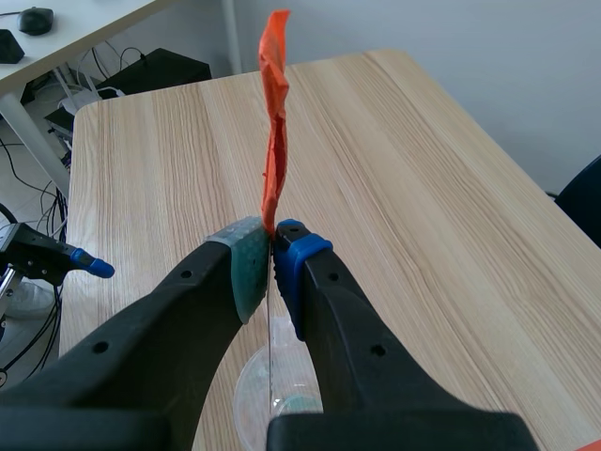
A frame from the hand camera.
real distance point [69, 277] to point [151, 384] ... 0.42 m
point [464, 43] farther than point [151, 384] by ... 0.75 m
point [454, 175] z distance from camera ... 0.51 m
